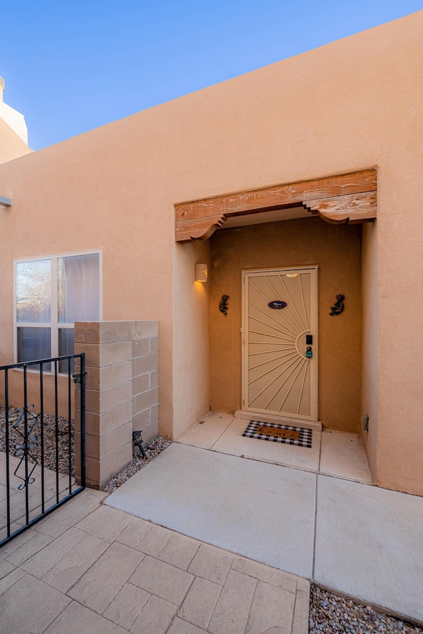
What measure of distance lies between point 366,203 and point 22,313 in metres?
5.02

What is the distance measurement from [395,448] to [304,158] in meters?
2.81

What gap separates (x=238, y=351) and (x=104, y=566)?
2.91 metres

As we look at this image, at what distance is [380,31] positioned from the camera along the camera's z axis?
8.06ft

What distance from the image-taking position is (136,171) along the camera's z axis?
344cm

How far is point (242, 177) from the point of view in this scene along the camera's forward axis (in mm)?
2879

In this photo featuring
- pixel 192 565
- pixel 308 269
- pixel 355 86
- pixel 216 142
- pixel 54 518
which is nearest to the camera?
pixel 192 565

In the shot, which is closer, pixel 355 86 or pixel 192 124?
pixel 355 86

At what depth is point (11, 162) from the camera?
14.7 ft

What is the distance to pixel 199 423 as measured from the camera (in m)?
3.79

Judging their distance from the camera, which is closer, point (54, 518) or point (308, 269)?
point (54, 518)

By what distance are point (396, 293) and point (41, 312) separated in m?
4.69

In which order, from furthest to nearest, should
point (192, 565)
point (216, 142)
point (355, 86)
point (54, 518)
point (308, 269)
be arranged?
1. point (308, 269)
2. point (216, 142)
3. point (355, 86)
4. point (54, 518)
5. point (192, 565)

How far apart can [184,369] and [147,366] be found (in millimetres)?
548

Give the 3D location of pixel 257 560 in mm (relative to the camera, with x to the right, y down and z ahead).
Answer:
(290, 1536, 1698)

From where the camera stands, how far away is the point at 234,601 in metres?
1.45

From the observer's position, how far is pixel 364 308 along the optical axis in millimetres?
3213

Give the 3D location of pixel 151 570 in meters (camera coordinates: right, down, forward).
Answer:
(-0.36, 1.53, 1.62)

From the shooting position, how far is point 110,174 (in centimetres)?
361

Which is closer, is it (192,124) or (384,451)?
(384,451)

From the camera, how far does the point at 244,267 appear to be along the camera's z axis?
4082 mm

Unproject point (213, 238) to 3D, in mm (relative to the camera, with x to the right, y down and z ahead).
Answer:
(37, -1244, 4277)

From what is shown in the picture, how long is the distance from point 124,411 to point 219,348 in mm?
1933
